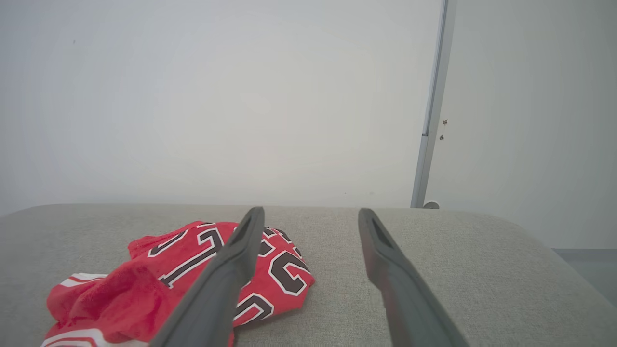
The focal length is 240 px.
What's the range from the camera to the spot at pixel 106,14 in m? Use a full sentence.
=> The range from the camera to the spot at pixel 106,14 is 0.472 metres.
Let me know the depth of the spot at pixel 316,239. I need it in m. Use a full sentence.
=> From where the picture was taken, the spot at pixel 316,239 is about 0.348 metres away.
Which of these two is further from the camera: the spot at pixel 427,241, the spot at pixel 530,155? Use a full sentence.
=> Seen from the camera, of the spot at pixel 427,241 and the spot at pixel 530,155 the further one is the spot at pixel 530,155.
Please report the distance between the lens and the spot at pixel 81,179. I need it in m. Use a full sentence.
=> From where the picture was taken, the spot at pixel 81,179 is about 0.628 metres away.
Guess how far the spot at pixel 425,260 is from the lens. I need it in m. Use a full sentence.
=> The distance between the camera and the spot at pixel 425,260 comes out to 0.305 metres.
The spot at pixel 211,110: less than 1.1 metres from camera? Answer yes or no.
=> yes
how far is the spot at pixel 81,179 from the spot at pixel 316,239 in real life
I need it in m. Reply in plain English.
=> Straight-line distance, the spot at pixel 316,239 to the spot at pixel 81,179: 0.693 metres.
